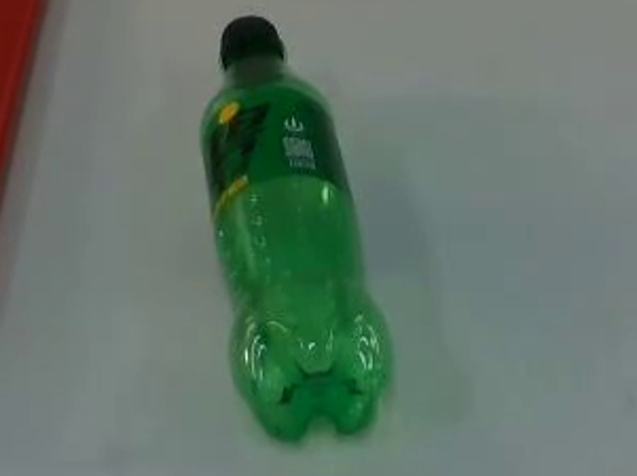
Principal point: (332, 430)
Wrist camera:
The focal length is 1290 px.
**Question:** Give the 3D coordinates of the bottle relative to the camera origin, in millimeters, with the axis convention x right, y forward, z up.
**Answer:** (-9, 479, 36)

